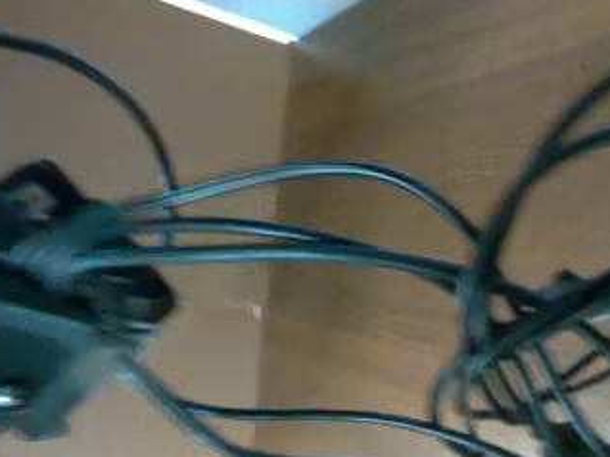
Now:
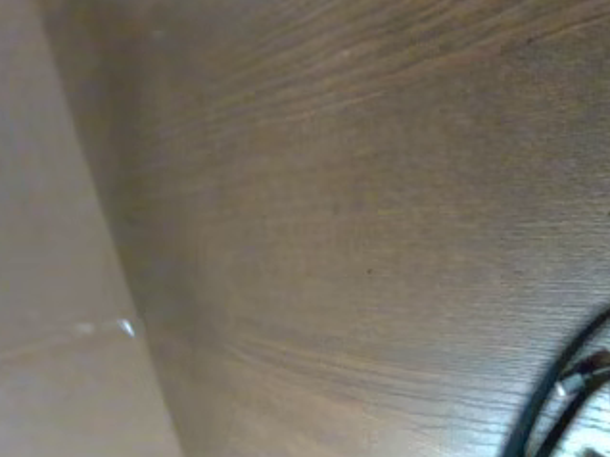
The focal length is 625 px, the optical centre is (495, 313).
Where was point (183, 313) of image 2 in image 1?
[328, 303]
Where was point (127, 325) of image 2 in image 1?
[257, 310]
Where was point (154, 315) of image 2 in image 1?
[288, 305]
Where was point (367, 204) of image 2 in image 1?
[559, 227]
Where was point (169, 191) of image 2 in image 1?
[367, 209]
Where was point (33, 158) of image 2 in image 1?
[244, 168]
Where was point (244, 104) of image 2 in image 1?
[476, 159]
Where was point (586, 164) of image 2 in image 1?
out of view
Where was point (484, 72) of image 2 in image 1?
out of view
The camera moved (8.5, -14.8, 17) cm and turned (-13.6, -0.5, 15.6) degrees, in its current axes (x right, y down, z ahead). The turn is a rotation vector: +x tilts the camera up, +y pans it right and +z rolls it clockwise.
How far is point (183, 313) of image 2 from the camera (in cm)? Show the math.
Match in image 1: (328, 303)
Lens distortion: small
Corrected for the turn = (328, 303) rotated by (13.6, 0.5, -15.6) degrees = (313, 200)
Parallax in x = 313 - 183 = 130 px
Pixels from centre = 313 - 495 = -182 px
Depth = (focal length * move right - pixels from centre * move ahead) / parallax = (625 * 8.5 - (-182) * 17) / 130 = (5312.5 - (-3094)) / 130 = 8406.5 / 130 = 64.7 cm
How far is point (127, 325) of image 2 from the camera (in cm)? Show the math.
Match in image 1: (257, 310)
Lens distortion: small
Corrected for the turn = (257, 310) rotated by (13.6, 0.5, -15.6) degrees = (247, 226)
Parallax in x = 247 - 127 = 120 px
Pixels from centre = 247 - 495 = -248 px
Depth = (focal length * move right - pixels from centre * move ahead) / parallax = (625 * 8.5 - (-248) * 17) / 120 = (5312.5 - (-4216)) / 120 = 9528.5 / 120 = 79.4 cm
